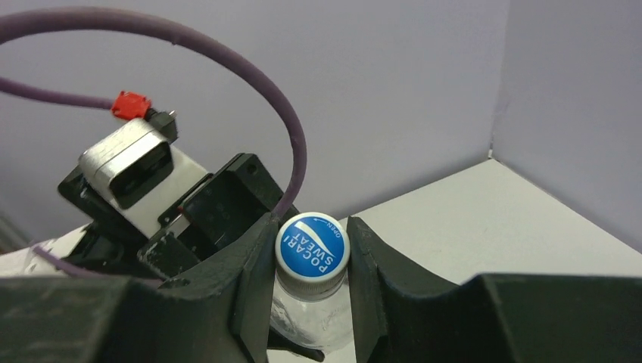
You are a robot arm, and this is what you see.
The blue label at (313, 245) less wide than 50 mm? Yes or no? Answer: Yes.
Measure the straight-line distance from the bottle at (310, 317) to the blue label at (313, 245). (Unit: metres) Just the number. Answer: 0.064
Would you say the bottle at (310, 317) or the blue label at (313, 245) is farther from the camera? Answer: bottle
